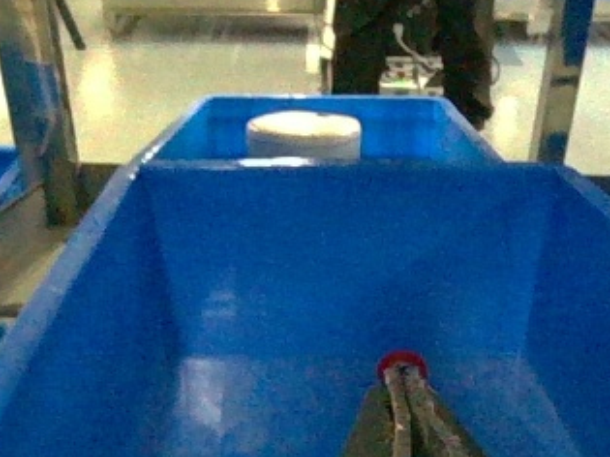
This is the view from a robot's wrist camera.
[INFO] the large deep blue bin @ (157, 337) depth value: 607 mm
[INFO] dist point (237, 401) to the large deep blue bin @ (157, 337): 78 mm
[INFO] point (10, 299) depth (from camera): 898 mm
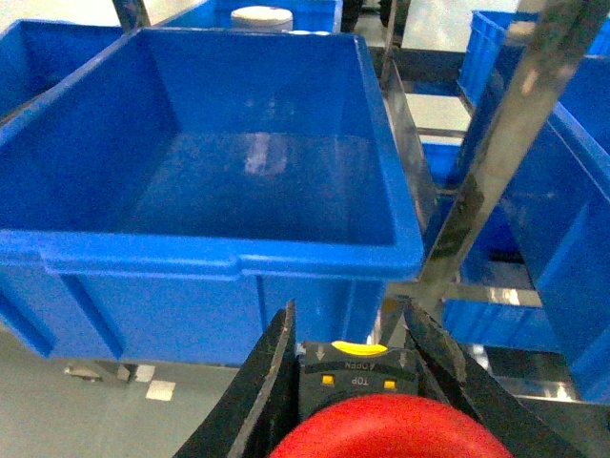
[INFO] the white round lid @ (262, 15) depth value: 894 mm
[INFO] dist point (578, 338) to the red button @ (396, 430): 379 mm
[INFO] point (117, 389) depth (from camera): 1027 mm
